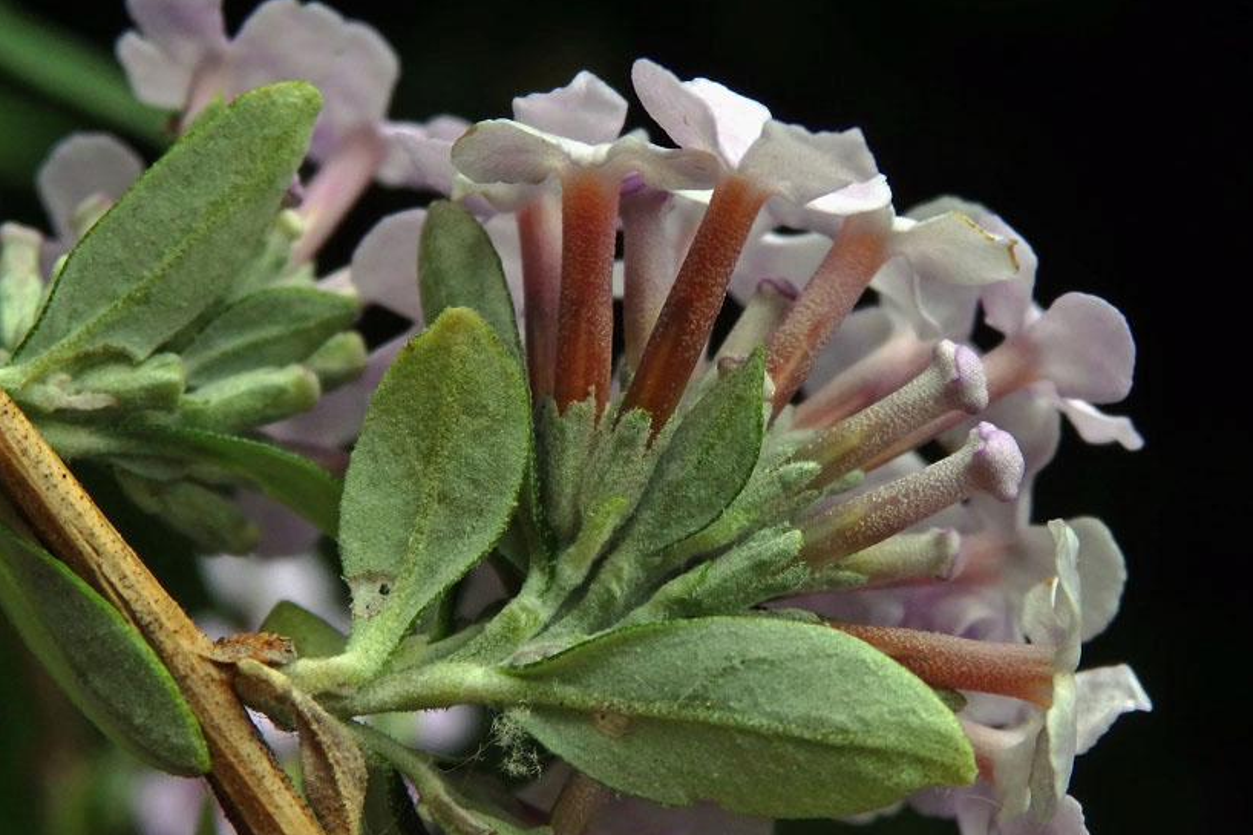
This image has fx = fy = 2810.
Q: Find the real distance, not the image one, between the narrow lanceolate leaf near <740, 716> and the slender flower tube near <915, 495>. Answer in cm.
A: 1.3 cm.
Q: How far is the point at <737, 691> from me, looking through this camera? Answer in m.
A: 0.096 m.
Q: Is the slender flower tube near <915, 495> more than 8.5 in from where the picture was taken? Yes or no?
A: No.
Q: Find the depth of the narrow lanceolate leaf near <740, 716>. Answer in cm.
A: 9.6 cm.
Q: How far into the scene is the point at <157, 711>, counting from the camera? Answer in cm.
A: 9.6 cm.
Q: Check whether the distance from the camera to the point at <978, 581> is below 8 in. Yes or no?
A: Yes.
